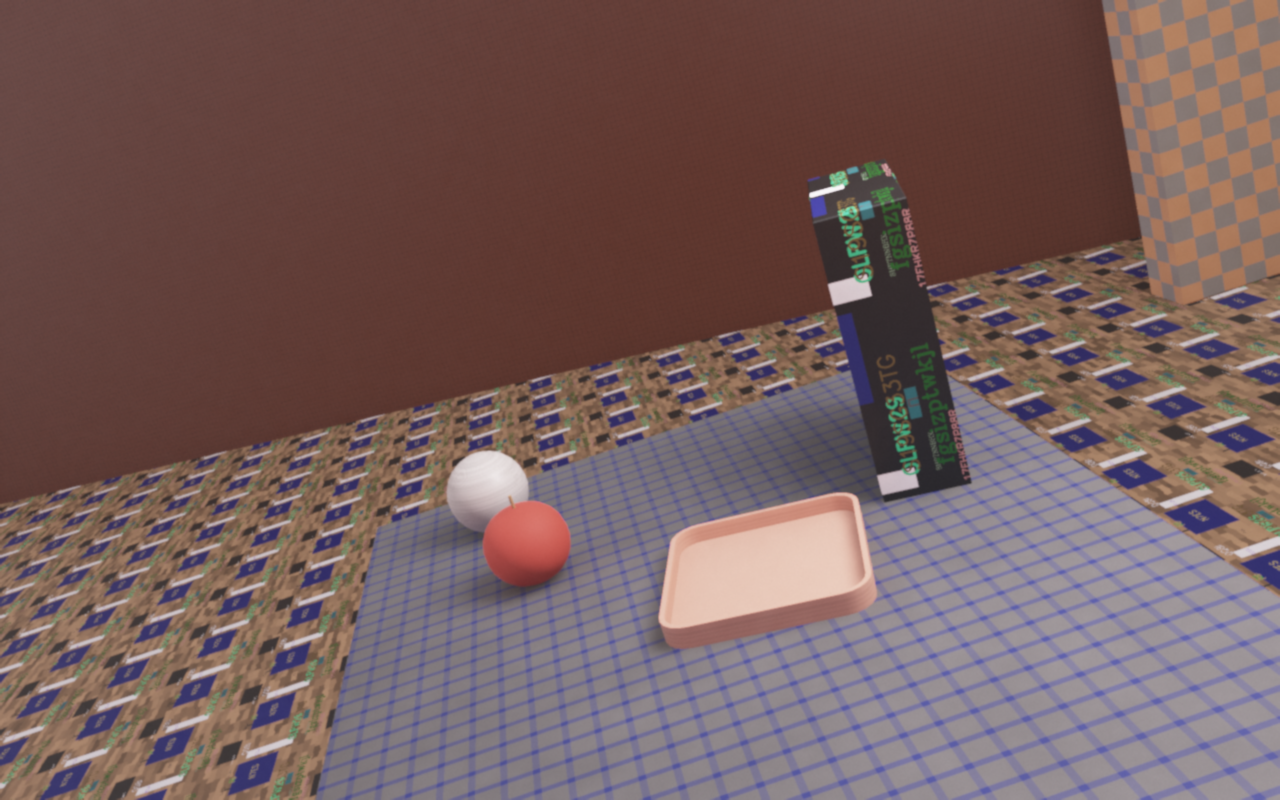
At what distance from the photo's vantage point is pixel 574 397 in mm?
3530

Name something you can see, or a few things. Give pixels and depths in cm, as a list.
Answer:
- tray [767, 572]: 75.3 cm
- box [888, 330]: 76.0 cm

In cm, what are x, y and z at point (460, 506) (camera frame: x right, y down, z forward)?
(-14.4, 8.5, 93.3)

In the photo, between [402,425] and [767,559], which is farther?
[402,425]

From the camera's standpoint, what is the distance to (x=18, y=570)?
3.570m

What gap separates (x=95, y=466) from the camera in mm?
4317

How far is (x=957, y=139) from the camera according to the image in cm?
334.2

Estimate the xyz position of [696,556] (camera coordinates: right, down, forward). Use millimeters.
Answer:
(39, 108, 805)

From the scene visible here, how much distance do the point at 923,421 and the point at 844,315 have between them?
9.1 cm

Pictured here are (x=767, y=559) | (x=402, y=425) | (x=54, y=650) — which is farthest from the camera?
(x=402, y=425)

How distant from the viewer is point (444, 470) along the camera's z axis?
3.247 metres

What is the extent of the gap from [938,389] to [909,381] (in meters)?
0.020

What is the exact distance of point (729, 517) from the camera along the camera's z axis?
82.0cm

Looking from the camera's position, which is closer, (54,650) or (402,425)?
(54,650)

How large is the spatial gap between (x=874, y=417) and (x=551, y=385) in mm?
2980

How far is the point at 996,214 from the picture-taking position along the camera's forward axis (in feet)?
11.145

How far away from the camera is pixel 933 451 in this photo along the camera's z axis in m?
0.785

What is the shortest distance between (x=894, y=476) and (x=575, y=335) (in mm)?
3018
